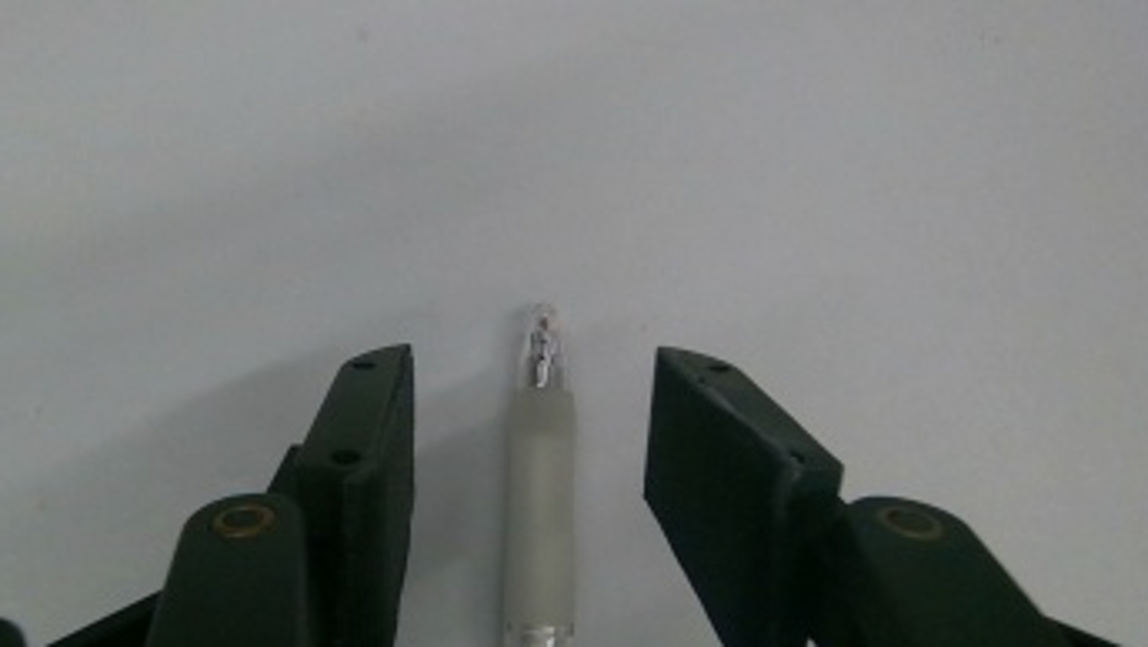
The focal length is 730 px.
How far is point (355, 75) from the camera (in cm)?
14.1
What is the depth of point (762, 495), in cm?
7.7
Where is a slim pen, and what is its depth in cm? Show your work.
Pixel: (542, 551)
Edge pixels: (505, 552), (575, 555)
Span in the image = sqrt((575 - 505)**2 + (555 - 552)**2) = 70 px
True span ~ 1.2 cm
Distance = focal length * true span / span in the image = 730 * 1.2 / 70 = 12.5 cm
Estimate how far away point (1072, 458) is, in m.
0.148
